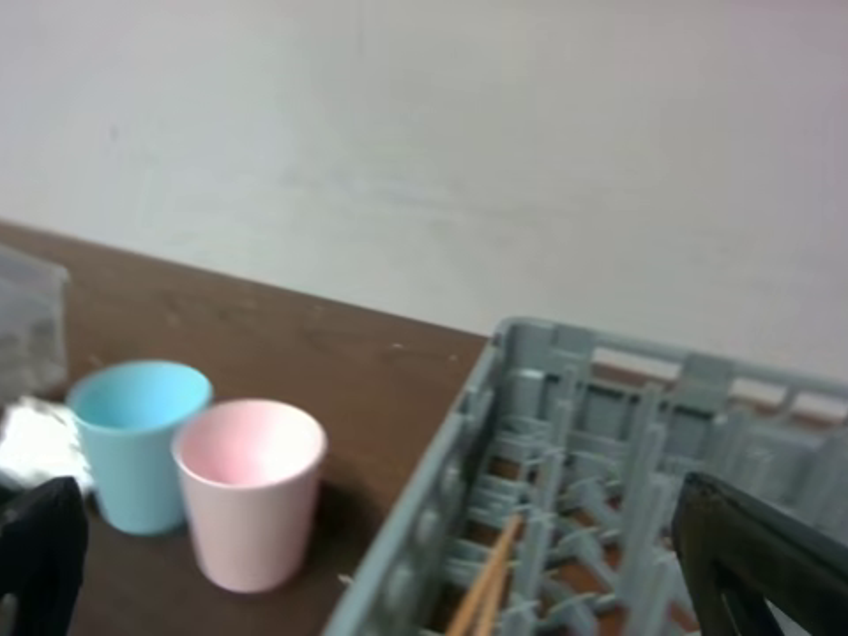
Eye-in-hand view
**how far in front of the tool tip is the small light-blue cup at <138, 398>, along the approach
Give it in metres. Digits only.**
0.234

**Looking at the image, is the small light-blue cup at <138, 398> situated on the gripper's left or right?**
left

